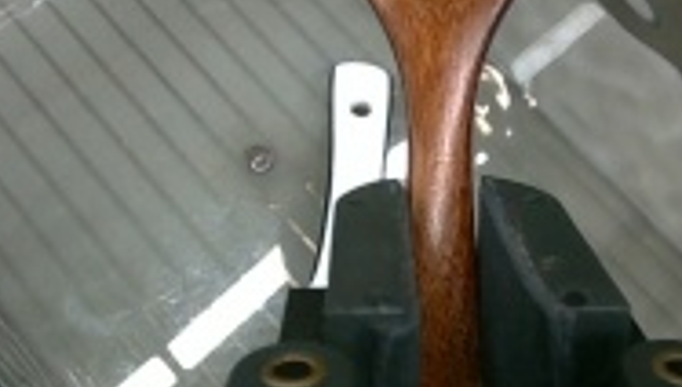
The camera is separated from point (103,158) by 8.4 in.
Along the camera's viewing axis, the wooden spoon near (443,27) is 3.6 in out.
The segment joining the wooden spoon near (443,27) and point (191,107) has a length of 5.6 in.
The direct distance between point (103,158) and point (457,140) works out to 5.6 in.
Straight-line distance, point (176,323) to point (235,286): 0.7 in.
